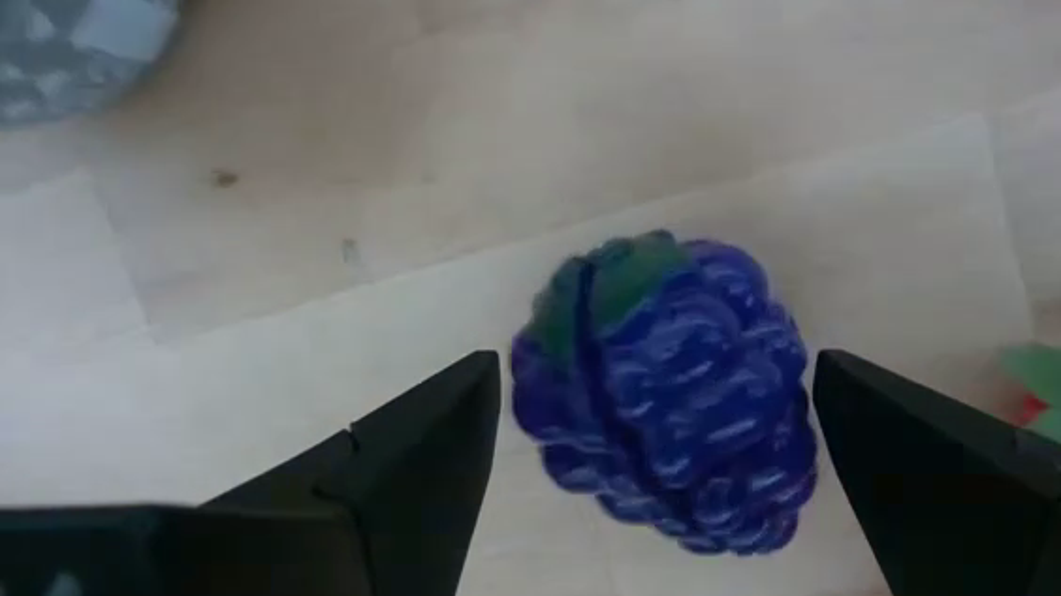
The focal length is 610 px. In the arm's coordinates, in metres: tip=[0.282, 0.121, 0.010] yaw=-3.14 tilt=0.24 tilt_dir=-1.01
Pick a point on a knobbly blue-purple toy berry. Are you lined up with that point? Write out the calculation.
Knobbly blue-purple toy berry: pixel (670, 393)
Spot straight below the gripper: (663, 382)
Gap right in the picture ~ 0.002 m
Gap up in the picture ~ 0.004 m
Picture right, in the arm's axes = (cos(yaw), sin(yaw)) = (cos(-3.14), sin(-3.14)) = (-1.000, -0.002)
Picture up, in the arm's axes = (-sin(yaw), cos(yaw)) = (0.002, -1.000)
Move = gap right * picture right + gap up * picture up = 0.002 * (-1.000, -0.002) + 0.004 * (0.002, -1.000) = (-0.002, -0.004) m
Goal = tip + move = (0.282, 0.121) + (-0.002, -0.004) = (0.280, 0.117) m
Distance to move = sqrt((-0.002)**2 + (-0.004)**2) = 0.004 m
Lined up (within 0.02 m)? 0.004 < 0.02, so yes
